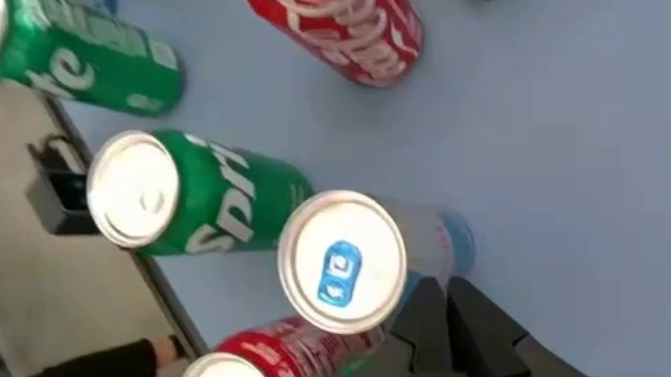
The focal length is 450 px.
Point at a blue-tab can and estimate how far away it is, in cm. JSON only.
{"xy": [365, 244], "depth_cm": 16.1}
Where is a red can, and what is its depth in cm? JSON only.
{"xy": [340, 9], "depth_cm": 20.7}
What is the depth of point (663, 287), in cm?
23.1
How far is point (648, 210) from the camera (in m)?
0.23
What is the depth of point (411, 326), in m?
0.08
